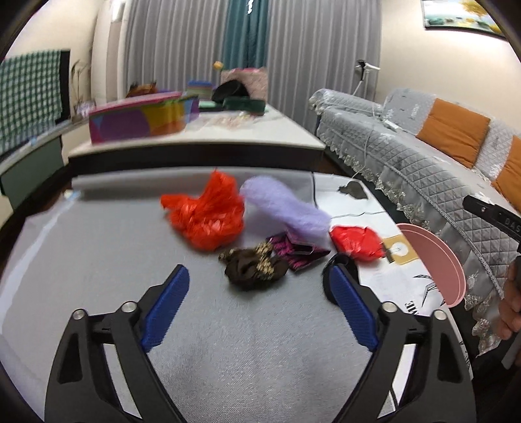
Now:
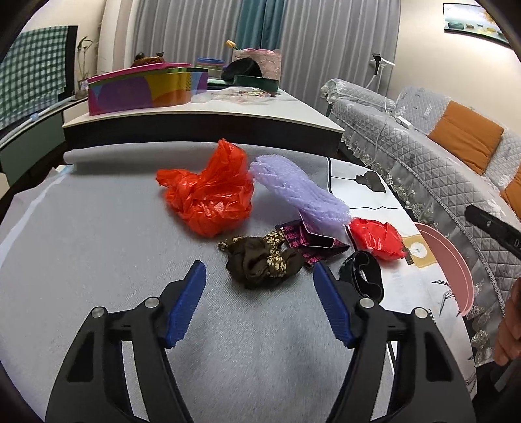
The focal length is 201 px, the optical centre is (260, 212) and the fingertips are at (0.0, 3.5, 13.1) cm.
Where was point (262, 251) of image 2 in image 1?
[253, 258]
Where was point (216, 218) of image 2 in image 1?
[215, 235]
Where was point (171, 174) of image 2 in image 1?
[174, 199]
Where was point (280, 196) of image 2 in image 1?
[267, 212]
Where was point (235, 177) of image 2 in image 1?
[228, 200]
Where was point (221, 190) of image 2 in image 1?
[217, 211]
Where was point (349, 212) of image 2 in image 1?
[330, 221]
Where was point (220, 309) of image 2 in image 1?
[222, 308]
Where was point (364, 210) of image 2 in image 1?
[347, 217]
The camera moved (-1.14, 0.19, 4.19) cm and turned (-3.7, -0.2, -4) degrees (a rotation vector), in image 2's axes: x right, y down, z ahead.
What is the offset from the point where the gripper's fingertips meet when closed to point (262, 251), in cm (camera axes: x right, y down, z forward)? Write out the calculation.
In image 1: (253, 258)
Lens distortion: small
With the camera's turn undone = (253, 258) rotated by (3.7, 0.2, 4) degrees = (251, 244)
Disparity in x = 251 - 262 = -11 px
Pixels from centre = 251 - 260 = -9 px
Depth = (focal length · move right - pixels from centre · move ahead) / disparity = (201 · (-1.14) - (-9) · 4.19) / (-11) = (-229.14 - (-37.71)) / (-11) = -191.43 / (-11) = 17.4 cm
Right of the camera = (x - centre x) · depth / focal length = (262 - 260) · 17.4 / 201 = 0.2 cm
Down from the camera = (y - centre y) · depth / focal length = (251 - 212) · 17.4 / 201 = 3.4 cm
Offset = (right, down, depth) - fingertips = (0.2, 3.4, 17.4) - (0.0, 3.5, 13.1) = (0.2, -0.1, 4.3) cm
Would closing now pinch that exact spot? no
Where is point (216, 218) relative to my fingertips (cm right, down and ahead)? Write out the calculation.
In image 1: (215, 235)
Lens distortion: small
With the camera's turn undone = (215, 235) rotated by (3.7, 0.2, 4) degrees = (215, 219)
Disparity in x = 215 - 216 = -1 px, too small to triangulate
Depth ≈ 19.3 cm
Right of the camera = (x - centre x) · depth / focal length = (216 - 260) · 19.3 / 201 = -4.2 cm
Down from the camera = (y - centre y) · depth / focal length = (218 - 212) · 19.3 / 201 = 0.6 cm
Offset = (right, down, depth) - fingertips = (-4.2, 0.6, 19.3) - (0.0, 3.5, 13.1) = (-4.2, -2.9, 6.2) cm
Would closing now pinch that exact spot? no
